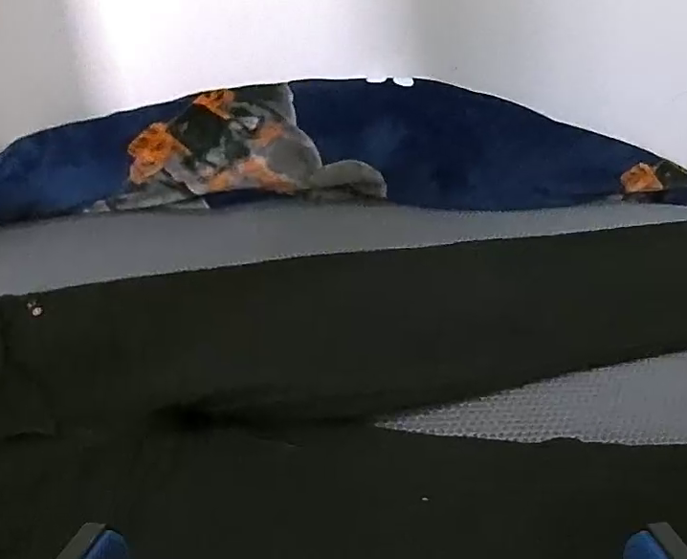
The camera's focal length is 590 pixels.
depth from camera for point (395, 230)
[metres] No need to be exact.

About 0.59 metres.

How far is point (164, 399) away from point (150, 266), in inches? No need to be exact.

Around 8 inches.

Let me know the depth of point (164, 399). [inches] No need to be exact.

Somewhere near 15 inches.

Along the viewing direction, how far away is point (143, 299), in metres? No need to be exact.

Roughly 0.52 metres from the viewpoint.

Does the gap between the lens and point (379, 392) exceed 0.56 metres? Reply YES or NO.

NO

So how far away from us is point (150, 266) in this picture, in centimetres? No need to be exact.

Maybe 57 centimetres.

